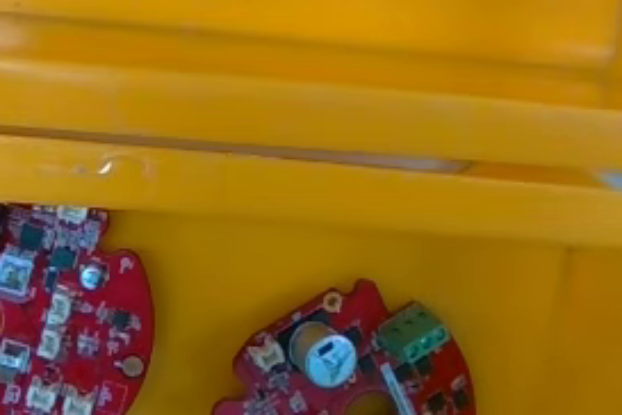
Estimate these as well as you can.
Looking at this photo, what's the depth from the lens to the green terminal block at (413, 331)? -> Close to 10.9 in.
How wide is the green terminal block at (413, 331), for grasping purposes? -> Probably around 0.7 in.
